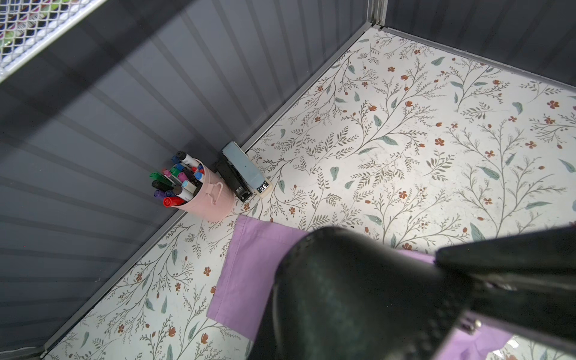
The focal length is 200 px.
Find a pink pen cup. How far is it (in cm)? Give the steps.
Pixel: (211, 204)
Endpoints: (198, 216), (217, 176)
Size in pixels = sqrt((217 - 198)**2 + (216 - 176)**2) = 44 px
True size ~ 8.4 cm
Distance = focal length * true size / size in pixels = 200 * 8.4 / 44 = 38.2 cm
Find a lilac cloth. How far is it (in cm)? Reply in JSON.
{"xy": [262, 240], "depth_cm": 40.7}
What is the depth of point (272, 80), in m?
0.50
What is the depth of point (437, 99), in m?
0.43
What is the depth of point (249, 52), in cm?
41.7
